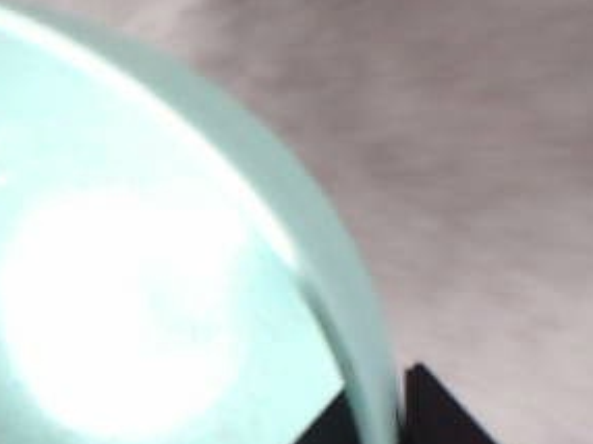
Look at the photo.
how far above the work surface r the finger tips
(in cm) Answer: Roughly 10.3cm.
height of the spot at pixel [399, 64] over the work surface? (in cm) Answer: Roughly 0.0cm.
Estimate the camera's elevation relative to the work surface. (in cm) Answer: Roughly 22.0cm.
